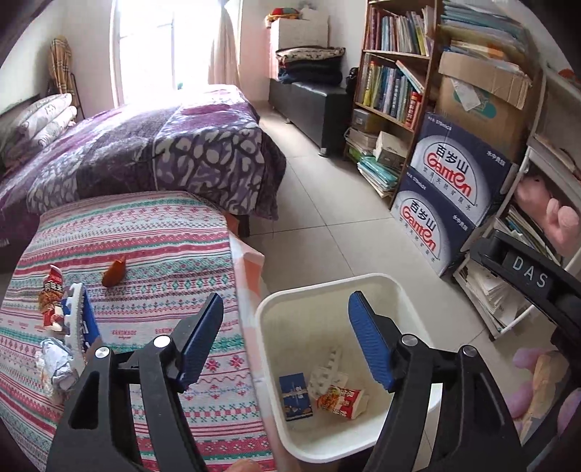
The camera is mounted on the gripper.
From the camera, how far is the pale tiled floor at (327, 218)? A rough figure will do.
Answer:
83 cm
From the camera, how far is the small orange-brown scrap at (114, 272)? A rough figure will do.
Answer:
26 cm
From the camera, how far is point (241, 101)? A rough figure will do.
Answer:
78 cm
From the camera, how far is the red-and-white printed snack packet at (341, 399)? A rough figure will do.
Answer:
34 cm
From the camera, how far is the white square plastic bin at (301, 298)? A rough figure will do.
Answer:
30 cm
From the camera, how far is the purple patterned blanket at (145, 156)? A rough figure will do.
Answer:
45 cm
